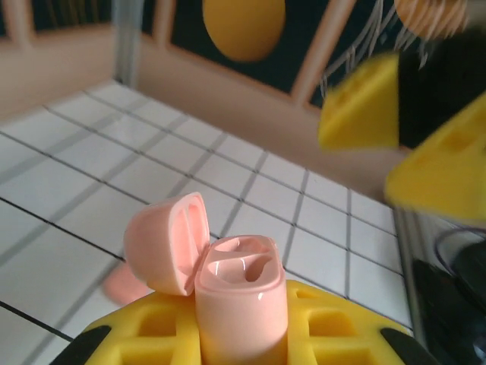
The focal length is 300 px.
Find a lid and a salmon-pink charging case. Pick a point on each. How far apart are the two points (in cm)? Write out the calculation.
Lid: pixel (168, 235), depth ~ 6.6 cm
Salmon-pink charging case: pixel (235, 274), depth ~ 7.4 cm
Offset in the image plane ~ 1.8 cm
Depth offset = 7.4 - 6.6 = 0.8 cm
Total distance = sqrt(offset in the image plane**2 + depth offset**2) = sqrt(1.8**2 + 0.8**2) = 2.0 cm
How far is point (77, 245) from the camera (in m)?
0.36
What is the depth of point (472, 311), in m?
0.40
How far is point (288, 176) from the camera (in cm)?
62.4
